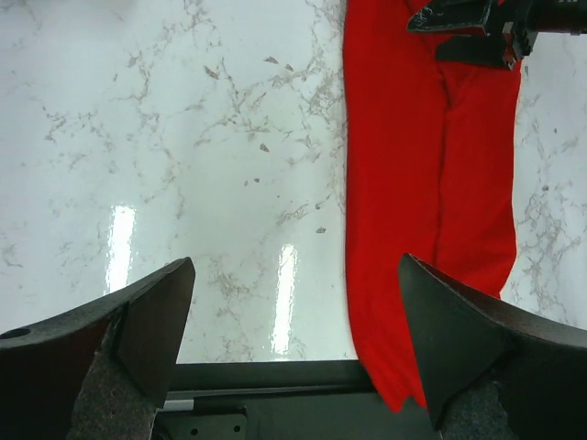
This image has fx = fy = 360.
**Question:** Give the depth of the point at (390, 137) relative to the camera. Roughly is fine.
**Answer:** 406 mm

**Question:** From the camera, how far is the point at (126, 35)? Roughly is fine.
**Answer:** 324 mm

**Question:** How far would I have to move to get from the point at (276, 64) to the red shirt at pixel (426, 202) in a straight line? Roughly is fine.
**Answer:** 229 mm

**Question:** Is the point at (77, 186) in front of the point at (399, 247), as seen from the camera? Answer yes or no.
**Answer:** yes

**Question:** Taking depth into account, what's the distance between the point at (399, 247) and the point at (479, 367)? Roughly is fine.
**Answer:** 335 mm

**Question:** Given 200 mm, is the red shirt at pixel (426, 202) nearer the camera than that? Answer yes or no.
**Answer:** no

